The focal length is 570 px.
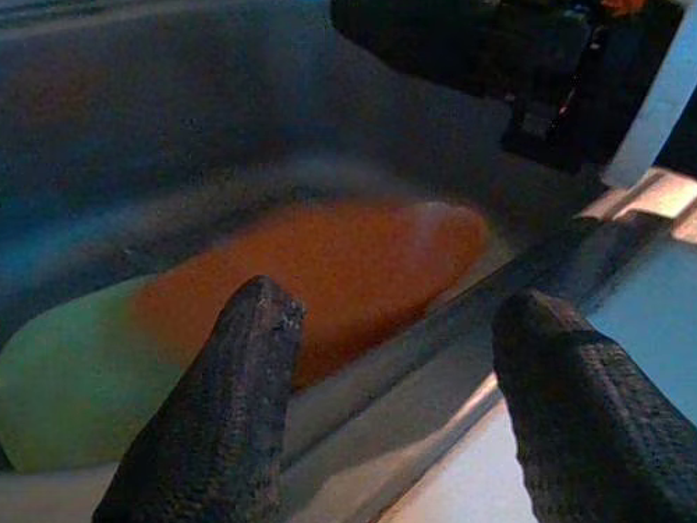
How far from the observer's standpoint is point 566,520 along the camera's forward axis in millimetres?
70

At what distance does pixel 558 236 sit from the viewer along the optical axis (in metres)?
0.207

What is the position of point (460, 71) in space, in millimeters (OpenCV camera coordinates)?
(34, -57, 172)

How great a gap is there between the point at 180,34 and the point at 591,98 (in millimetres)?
366

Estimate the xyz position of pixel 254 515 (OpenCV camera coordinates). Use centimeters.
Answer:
(-1.1, 3.0, 6.5)

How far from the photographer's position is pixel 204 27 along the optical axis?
44.7cm

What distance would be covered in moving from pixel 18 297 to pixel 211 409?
380 mm

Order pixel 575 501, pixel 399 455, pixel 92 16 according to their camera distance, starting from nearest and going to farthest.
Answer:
pixel 575 501
pixel 399 455
pixel 92 16

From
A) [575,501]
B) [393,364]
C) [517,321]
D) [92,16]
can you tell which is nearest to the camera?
[575,501]

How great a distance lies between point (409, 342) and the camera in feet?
0.523

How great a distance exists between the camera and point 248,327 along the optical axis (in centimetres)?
8.4

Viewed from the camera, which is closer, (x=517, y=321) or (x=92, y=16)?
(x=517, y=321)

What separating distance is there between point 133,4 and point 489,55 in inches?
13.65

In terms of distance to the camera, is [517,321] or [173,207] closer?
[517,321]

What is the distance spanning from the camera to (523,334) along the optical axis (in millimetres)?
91

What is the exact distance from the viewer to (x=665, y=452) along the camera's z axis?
0.061 meters

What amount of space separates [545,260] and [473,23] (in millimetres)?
81

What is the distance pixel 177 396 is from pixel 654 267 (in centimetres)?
18.0

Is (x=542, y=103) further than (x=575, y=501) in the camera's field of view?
Yes

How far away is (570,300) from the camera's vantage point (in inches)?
6.93

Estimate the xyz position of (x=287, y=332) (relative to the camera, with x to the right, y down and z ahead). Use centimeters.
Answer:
(-1.0, 1.2, 9.2)

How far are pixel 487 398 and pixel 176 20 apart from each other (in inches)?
15.68

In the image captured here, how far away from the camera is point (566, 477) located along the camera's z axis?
70mm
